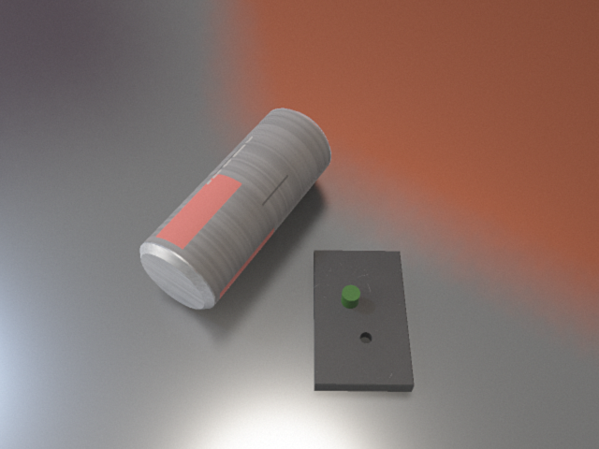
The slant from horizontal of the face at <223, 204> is 11 deg.
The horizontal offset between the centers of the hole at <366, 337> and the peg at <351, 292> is 1in.
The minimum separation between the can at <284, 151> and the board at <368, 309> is 1in.
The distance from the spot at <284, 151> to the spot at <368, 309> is 4in.
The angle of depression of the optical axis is 54 deg.
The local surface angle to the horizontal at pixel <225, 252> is 52 deg.
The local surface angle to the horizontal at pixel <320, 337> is 0 deg.
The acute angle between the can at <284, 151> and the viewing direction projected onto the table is 32 deg.
